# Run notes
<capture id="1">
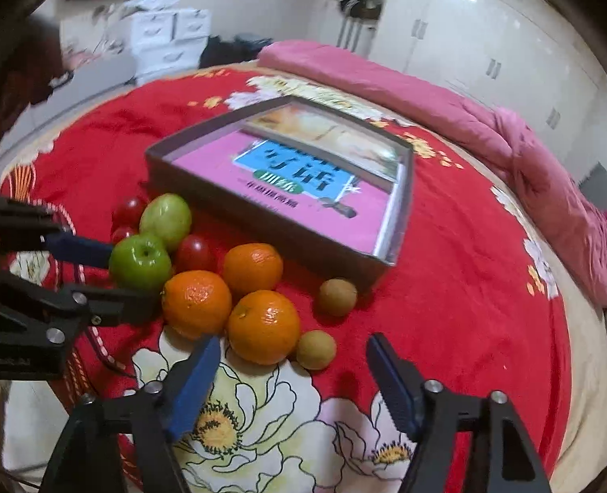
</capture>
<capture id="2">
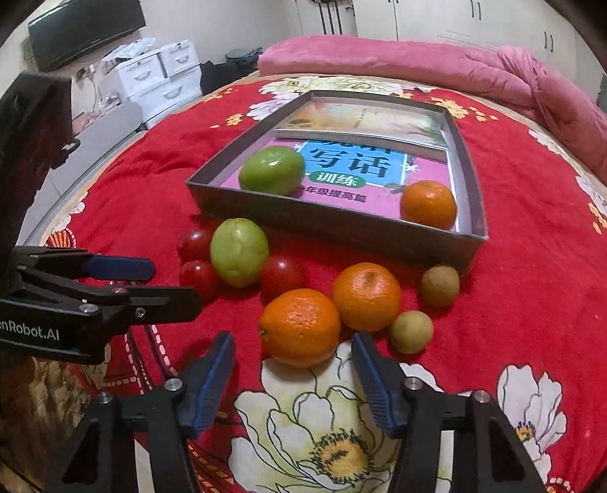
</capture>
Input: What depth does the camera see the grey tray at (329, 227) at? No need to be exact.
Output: Approx. 157 mm.
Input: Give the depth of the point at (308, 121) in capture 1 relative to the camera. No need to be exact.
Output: Approx. 344 mm.
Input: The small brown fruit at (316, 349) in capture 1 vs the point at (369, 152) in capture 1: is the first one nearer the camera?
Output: Yes.
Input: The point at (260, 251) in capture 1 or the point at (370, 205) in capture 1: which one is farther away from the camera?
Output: The point at (370, 205) in capture 1.
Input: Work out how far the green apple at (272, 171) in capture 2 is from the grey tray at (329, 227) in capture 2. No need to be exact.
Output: Approx. 63 mm.
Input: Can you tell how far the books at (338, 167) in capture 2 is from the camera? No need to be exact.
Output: Approx. 226 mm.
